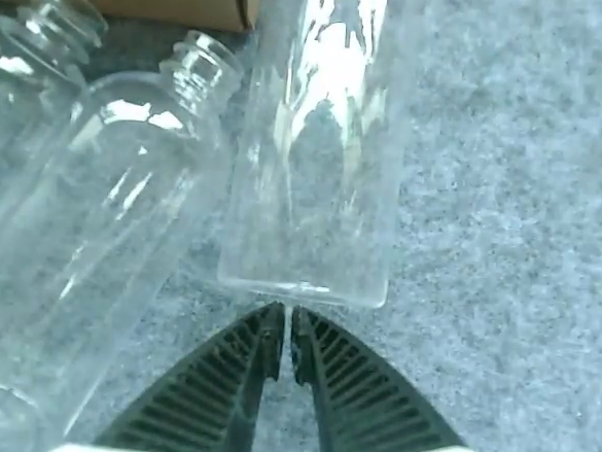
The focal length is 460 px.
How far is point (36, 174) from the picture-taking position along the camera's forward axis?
14.2 centimetres

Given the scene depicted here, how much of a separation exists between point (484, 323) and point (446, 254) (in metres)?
0.02

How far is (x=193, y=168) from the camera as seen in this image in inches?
5.55

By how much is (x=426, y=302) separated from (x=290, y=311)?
4.0cm

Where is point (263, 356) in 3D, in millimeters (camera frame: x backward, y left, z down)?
(-109, 9, 31)

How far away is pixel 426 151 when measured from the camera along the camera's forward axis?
142 millimetres

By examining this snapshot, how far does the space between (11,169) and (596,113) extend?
179 millimetres

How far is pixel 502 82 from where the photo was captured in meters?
0.14

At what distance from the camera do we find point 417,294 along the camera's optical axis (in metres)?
0.14

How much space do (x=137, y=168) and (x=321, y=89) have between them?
0.06 meters

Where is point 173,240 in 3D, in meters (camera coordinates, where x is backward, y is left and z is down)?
(-0.139, 0.038, 0.004)

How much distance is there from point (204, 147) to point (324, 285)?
0.180 ft

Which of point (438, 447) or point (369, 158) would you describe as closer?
point (438, 447)

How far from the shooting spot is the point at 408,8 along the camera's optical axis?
0.487ft

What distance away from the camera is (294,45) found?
14.6 cm

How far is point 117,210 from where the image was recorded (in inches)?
5.49

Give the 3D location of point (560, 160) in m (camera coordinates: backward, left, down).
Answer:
(-0.140, -0.080, -0.020)

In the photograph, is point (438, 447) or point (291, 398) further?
point (291, 398)

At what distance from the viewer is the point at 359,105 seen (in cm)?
14.2
